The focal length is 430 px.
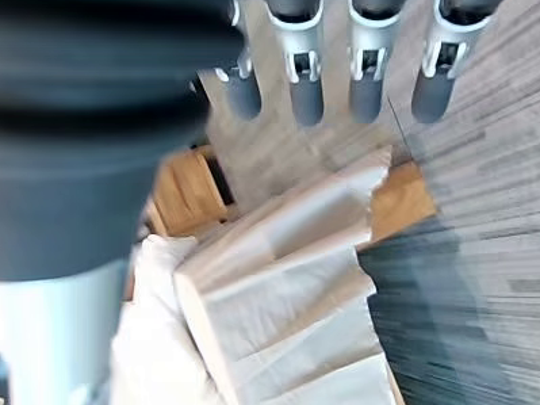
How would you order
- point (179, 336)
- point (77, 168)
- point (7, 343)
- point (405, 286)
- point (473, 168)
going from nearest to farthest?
point (77, 168)
point (7, 343)
point (473, 168)
point (179, 336)
point (405, 286)

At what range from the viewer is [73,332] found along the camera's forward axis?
0.096 m

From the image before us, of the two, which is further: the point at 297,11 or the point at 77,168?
the point at 297,11

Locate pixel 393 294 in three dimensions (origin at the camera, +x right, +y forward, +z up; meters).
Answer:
(0.330, 1.128, -0.246)

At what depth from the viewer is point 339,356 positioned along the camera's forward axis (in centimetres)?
79.9

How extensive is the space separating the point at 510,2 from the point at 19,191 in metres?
0.719

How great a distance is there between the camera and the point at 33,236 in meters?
0.072

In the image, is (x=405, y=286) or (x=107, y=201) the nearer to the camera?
(x=107, y=201)

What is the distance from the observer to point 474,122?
722 millimetres

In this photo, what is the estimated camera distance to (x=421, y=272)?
3.258ft

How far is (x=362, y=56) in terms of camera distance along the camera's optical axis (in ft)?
0.468

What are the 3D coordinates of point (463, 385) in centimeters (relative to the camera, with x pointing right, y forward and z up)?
(46.0, 99.9, -43.3)

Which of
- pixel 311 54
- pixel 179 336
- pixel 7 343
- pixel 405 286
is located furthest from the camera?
pixel 405 286

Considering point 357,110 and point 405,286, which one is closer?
point 357,110

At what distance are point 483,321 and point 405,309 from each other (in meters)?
0.257

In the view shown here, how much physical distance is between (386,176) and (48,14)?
2.739 ft

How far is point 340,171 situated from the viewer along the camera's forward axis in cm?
83.8

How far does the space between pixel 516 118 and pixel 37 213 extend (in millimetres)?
735

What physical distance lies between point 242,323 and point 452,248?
45.7 cm

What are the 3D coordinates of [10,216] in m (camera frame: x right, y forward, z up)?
(-0.038, 0.067, -0.002)

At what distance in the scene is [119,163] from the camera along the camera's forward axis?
2.65 inches

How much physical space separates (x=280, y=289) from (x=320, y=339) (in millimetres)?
117

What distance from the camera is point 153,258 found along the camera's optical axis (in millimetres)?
991
